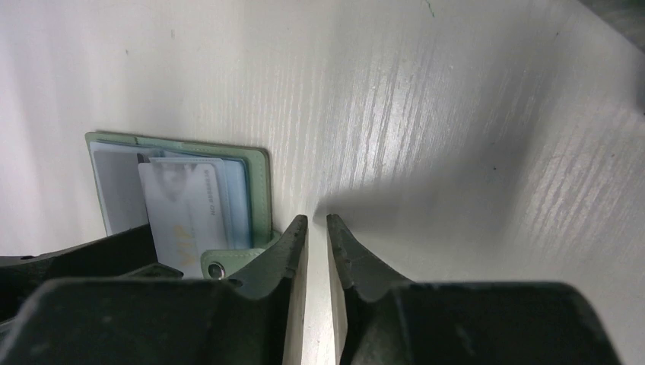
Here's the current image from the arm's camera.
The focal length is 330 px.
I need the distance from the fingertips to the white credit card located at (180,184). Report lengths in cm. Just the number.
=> 8.5
